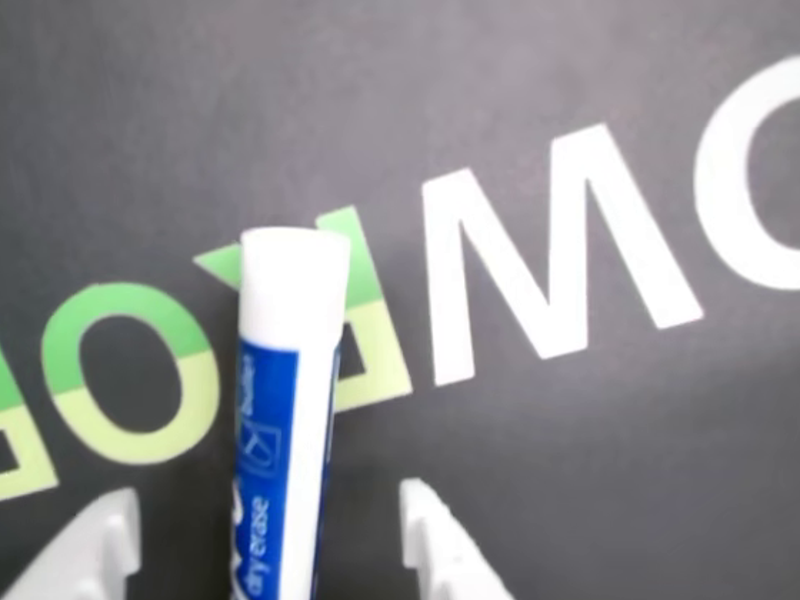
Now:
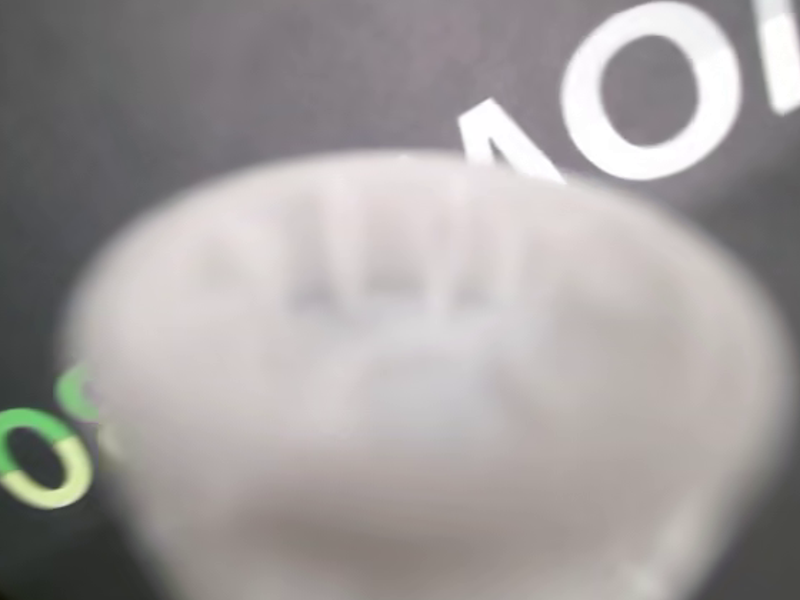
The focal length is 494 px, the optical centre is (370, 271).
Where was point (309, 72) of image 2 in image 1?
[366, 21]
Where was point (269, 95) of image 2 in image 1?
[299, 38]
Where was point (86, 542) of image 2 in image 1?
out of view
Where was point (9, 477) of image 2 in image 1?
out of view
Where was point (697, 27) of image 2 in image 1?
out of view
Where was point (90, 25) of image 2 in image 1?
out of view
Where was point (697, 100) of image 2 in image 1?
out of view
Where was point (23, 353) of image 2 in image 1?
out of view
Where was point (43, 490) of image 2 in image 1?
out of view
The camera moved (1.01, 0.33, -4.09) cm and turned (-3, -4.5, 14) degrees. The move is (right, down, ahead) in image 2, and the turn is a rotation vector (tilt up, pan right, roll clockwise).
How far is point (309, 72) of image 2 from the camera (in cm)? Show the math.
Match in image 1: (366, 21)
Lens distortion: small
With the camera's turn undone = (366, 21) rotated by (3, 4.5, -14) degrees = (340, -8)
Disparity in y = -8 - 72 = -80 px
Pixels from centre = -8 - 271 = -279 px
Depth = (focal length * move down - pixels from centre * move ahead) / disparity = (494 * 0.33 - (-279) * (-4.09)) / (-80) = (163.02 - 1141.11) / (-80) = -978.09 / (-80) = 12.2 cm
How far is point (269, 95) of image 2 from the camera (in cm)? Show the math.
Match in image 1: (299, 38)
Lens distortion: small
With the camera's turn undone = (299, 38) rotated by (3, 4.5, -14) degrees = (279, 29)
Disparity in y = 29 - 95 = -66 px
Pixels from centre = 29 - 271 = -242 px
Depth = (focal length * move down - pixels from centre * move ahead) / disparity = (494 * 0.33 - (-242) * (-4.09)) / (-66) = (163.02 - 989.78) / (-66) = -826.76 / (-66) = 12.5 cm
